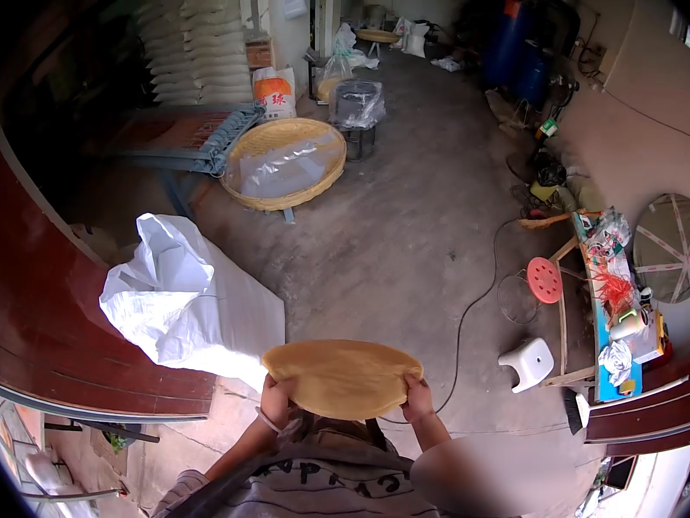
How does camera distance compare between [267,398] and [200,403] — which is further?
[200,403]

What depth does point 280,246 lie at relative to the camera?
1676mm

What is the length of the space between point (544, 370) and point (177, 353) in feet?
5.707

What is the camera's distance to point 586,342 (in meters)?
1.428

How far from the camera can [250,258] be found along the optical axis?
1.605 m

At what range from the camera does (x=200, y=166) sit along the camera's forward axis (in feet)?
3.906

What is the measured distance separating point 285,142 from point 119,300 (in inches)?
58.19

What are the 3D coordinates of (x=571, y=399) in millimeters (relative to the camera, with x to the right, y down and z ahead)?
(1503, 944, 1090)

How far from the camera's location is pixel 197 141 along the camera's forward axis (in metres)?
1.322

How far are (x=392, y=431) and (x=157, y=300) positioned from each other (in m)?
1.114

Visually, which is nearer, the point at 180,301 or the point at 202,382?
the point at 180,301

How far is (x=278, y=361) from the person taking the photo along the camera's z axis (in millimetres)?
508

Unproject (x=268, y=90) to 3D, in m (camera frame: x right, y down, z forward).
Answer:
(-0.662, -1.421, 1.861)

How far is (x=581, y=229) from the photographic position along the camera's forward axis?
1.183 m

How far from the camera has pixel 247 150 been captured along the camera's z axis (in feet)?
5.332

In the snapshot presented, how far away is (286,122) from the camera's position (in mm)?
1681

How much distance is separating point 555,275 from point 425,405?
145.6 cm

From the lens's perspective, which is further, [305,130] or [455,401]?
[305,130]

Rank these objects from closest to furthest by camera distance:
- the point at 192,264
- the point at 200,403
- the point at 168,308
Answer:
the point at 168,308
the point at 192,264
the point at 200,403

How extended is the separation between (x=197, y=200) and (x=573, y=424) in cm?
328.3

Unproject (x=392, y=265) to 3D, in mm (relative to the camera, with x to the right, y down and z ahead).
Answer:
(291, 39, 1607)

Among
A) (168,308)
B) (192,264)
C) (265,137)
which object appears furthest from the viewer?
(265,137)

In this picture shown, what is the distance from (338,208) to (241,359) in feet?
3.864
